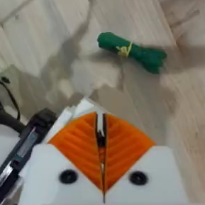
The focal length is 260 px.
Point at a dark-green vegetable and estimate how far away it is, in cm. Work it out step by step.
Location: (132, 50)
Opposite edges: (100, 33), (163, 64)
Apparent size = sqrt((163 - 100)^2 + (64 - 33)^2) = 70 px
True size: about 9.8 cm
Distance from the camera = focal length * true size / apparent size = 260 * 9.8 / 70 = 36.4 cm
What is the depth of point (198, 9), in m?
0.364
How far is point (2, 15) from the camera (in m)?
0.396
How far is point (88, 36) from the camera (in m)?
0.387
